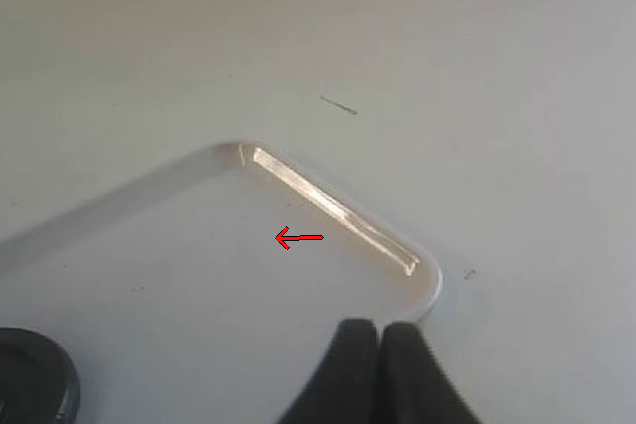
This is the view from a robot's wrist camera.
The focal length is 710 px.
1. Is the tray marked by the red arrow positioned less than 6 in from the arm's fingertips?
no
